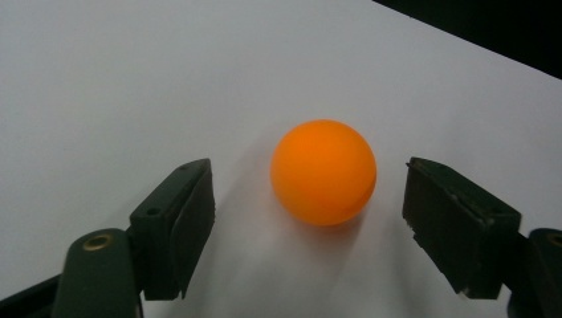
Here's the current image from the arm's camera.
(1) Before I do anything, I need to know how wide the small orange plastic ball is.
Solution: About 37 millimetres
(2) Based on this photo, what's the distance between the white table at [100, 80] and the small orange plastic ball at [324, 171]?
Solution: About 128 millimetres
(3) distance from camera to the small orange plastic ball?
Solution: About 96 millimetres
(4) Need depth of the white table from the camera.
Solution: About 148 millimetres
